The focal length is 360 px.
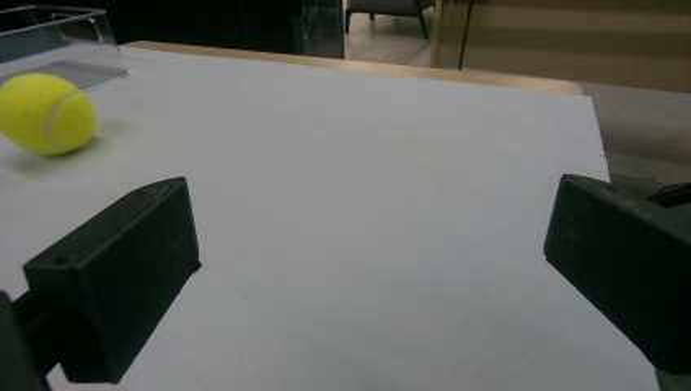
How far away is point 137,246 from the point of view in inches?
2.63

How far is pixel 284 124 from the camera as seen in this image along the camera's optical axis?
33.4 cm

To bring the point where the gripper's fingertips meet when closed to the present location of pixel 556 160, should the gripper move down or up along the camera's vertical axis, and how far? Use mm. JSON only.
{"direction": "up", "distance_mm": 31}

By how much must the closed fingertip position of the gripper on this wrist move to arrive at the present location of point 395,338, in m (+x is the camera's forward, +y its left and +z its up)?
(0.044, -0.013, -0.057)

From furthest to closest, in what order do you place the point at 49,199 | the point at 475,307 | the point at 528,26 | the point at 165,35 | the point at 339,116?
the point at 528,26 → the point at 165,35 → the point at 339,116 → the point at 49,199 → the point at 475,307

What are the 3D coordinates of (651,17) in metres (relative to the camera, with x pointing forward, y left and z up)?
(1.201, -1.042, 0.607)

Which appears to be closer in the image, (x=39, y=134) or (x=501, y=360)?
(x=501, y=360)

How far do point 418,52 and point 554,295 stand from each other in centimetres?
287.4

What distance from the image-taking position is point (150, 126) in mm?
349

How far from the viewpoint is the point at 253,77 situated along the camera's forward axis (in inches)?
17.66

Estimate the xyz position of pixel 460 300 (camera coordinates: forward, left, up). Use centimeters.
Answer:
(16.9, -5.5, -5.0)

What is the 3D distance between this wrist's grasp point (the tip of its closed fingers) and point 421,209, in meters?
0.117

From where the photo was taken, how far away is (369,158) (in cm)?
27.5

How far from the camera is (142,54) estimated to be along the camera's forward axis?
558mm

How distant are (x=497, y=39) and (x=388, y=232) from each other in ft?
4.983

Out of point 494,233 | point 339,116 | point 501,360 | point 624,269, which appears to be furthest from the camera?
point 339,116

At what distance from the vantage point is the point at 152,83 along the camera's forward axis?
1.472ft

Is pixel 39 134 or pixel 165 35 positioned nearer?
pixel 39 134

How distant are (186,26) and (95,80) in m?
0.984

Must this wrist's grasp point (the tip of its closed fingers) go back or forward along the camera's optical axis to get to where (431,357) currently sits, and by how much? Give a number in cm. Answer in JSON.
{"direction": "forward", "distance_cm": 3.6}

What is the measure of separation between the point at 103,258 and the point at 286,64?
1.518 feet

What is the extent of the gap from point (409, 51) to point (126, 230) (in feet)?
9.891

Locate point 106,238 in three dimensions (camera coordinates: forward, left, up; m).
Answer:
(0.060, 0.041, -0.007)

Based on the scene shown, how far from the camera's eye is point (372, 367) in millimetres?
147

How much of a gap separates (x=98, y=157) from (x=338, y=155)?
8.26 inches

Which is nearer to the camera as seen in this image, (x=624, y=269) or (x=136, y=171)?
(x=624, y=269)

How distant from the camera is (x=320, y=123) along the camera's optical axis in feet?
1.090
